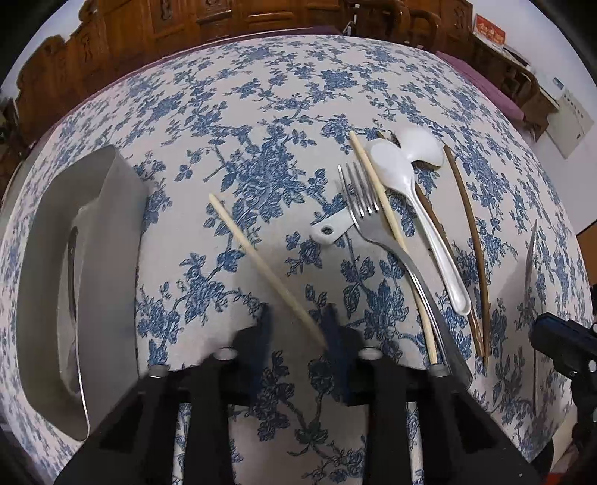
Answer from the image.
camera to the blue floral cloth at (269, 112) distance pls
19.8 centimetres.
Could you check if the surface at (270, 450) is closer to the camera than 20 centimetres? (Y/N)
Y.
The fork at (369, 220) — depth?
14.9 centimetres.
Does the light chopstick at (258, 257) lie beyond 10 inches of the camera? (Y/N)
N.
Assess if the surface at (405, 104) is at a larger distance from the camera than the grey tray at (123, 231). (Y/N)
Y.
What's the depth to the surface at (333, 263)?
14.0 centimetres.
